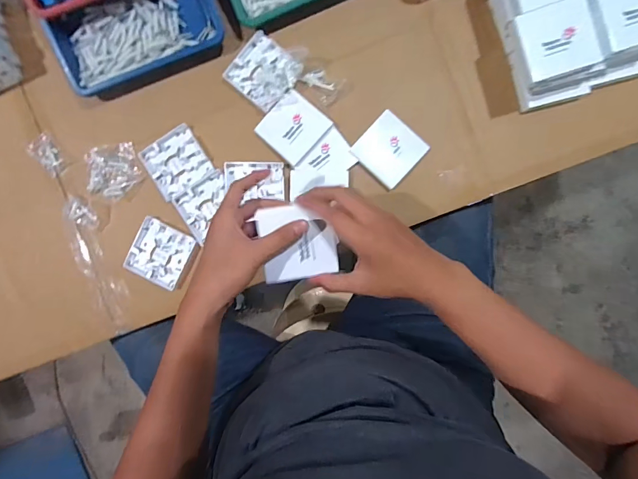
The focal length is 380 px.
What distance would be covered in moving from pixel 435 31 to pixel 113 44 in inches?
18.87

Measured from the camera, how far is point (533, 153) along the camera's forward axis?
57.8cm

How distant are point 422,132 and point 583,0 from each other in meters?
0.235

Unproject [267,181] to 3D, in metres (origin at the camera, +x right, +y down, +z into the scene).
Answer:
(-0.077, -0.087, 0.561)

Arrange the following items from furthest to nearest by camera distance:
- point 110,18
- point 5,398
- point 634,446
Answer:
1. point 5,398
2. point 110,18
3. point 634,446

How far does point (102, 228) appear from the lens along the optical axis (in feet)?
1.877

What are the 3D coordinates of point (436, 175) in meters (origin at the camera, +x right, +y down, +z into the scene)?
(0.177, -0.097, 0.591)

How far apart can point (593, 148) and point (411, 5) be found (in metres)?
0.332

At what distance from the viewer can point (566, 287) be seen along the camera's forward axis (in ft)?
4.438

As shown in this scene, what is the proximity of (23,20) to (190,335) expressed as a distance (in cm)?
58.5

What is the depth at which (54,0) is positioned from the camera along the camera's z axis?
0.501 meters

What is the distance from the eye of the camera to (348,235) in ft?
1.297

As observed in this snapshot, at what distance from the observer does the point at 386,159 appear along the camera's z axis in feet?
1.848

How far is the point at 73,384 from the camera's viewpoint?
127.4cm

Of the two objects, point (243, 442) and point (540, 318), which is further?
point (540, 318)

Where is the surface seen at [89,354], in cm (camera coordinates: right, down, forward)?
(-80.0, 39.9, 126.6)

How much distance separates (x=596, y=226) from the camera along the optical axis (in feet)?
4.266

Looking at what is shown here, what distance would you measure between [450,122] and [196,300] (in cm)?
45.1

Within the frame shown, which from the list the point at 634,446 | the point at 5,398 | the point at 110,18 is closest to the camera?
the point at 634,446

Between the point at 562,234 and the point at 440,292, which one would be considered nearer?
the point at 440,292

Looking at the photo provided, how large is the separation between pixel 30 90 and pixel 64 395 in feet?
3.718

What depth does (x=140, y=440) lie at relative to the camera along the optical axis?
1.201ft

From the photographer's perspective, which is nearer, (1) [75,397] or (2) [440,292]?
(2) [440,292]
